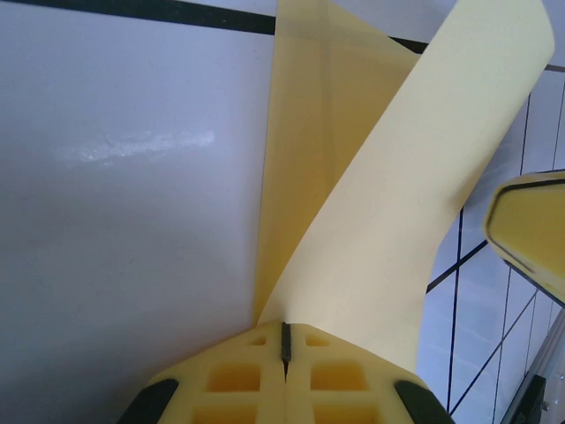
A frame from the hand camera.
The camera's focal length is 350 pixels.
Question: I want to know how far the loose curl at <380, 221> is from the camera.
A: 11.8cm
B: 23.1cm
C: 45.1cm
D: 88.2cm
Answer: A

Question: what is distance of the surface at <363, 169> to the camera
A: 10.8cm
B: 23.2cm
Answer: A

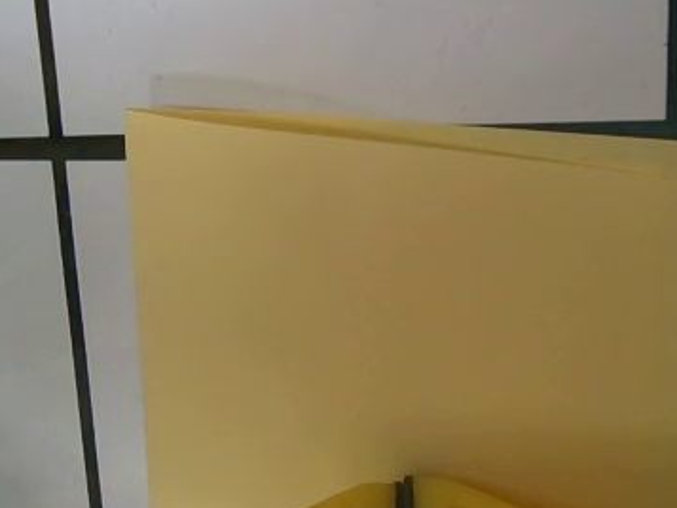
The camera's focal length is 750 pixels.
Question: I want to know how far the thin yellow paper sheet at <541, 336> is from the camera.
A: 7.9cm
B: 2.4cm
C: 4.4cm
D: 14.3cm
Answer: A

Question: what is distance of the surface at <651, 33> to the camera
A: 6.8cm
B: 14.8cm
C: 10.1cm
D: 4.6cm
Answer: A

